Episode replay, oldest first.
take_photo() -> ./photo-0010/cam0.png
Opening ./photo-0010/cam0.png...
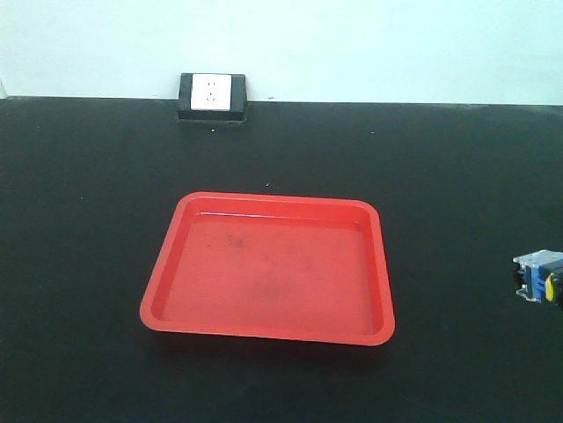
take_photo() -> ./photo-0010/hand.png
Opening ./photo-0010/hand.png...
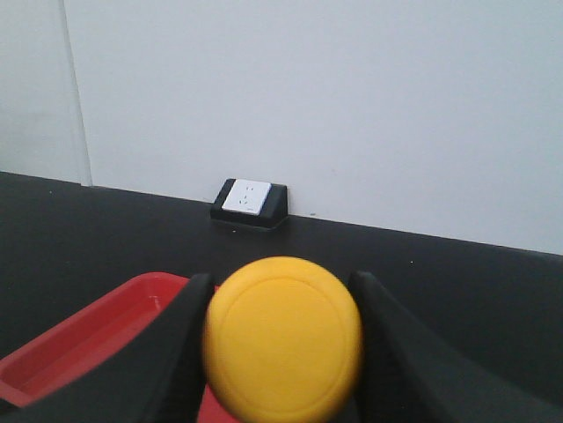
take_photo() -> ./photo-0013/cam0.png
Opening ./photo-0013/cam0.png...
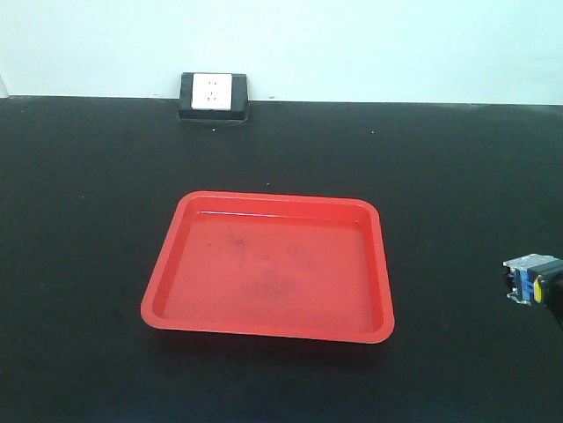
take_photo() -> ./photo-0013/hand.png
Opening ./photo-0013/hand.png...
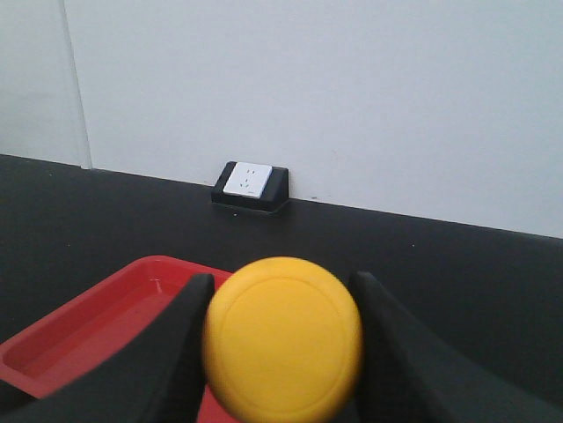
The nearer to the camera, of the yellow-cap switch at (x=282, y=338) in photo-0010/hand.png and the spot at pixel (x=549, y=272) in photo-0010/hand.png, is the yellow-cap switch at (x=282, y=338) in photo-0010/hand.png.
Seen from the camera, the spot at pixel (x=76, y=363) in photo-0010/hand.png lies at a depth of 51.7 centimetres.
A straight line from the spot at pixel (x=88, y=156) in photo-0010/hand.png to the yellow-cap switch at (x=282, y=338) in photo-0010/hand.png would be 120.2 centimetres long.
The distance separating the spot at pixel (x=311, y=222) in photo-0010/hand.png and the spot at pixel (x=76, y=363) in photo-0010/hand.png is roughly 53.9 centimetres.
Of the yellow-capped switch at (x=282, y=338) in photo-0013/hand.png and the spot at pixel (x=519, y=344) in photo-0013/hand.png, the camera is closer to the yellow-capped switch at (x=282, y=338) in photo-0013/hand.png.
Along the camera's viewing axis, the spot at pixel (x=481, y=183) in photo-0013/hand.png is 80.4 centimetres out.
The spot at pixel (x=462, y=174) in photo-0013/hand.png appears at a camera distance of 81.1 centimetres.
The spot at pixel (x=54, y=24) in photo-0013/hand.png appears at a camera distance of 107.3 centimetres.
